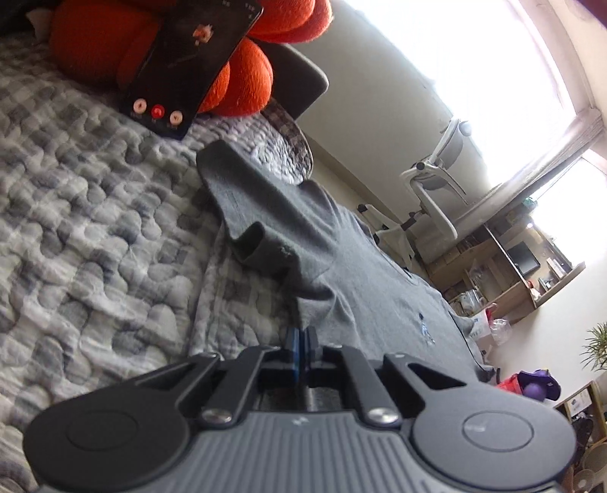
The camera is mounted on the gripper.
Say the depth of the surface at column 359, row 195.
2187 millimeters
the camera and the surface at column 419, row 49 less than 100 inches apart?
yes
